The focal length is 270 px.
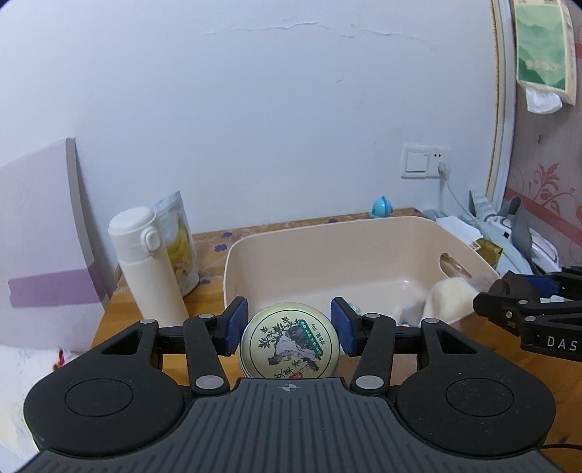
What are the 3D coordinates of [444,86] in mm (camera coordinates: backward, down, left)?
(-556, -408, -414)

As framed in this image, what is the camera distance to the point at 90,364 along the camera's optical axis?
57 mm

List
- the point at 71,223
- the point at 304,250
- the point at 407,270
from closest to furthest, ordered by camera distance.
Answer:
the point at 304,250 < the point at 407,270 < the point at 71,223

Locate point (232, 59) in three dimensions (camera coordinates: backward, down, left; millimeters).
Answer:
(-456, -362, 116)

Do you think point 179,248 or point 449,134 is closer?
point 179,248

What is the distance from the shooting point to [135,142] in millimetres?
489

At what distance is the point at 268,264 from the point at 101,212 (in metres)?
0.466

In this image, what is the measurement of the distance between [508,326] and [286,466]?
0.629 feet

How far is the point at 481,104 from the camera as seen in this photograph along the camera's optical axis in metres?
0.598

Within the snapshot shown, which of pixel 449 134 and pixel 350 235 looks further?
pixel 449 134

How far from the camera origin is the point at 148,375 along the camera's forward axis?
5.8 cm

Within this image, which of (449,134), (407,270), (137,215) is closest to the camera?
(137,215)

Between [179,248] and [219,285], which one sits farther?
[219,285]

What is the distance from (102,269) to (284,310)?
25.57 inches

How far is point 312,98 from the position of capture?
20.81 inches

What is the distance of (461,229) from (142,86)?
27.09 inches

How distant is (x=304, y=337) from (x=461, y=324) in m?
0.171

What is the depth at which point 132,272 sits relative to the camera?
10.96 inches

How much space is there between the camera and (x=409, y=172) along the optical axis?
0.655m

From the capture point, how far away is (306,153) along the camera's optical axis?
0.585 metres

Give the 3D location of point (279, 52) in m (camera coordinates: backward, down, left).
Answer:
(-0.468, -0.384, 0.021)

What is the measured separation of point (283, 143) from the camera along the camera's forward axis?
565 mm

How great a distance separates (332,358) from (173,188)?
54.7 centimetres
